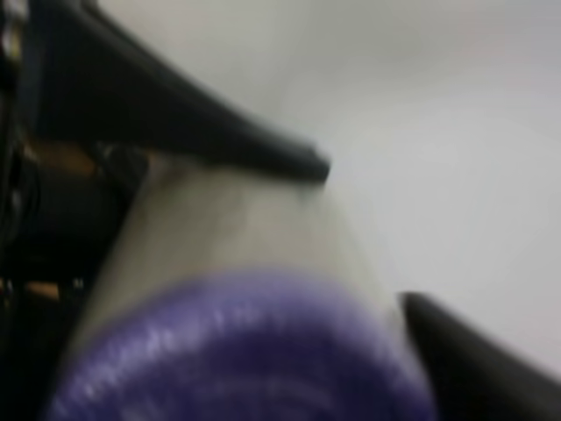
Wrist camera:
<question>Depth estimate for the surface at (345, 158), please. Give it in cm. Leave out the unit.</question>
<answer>33</answer>
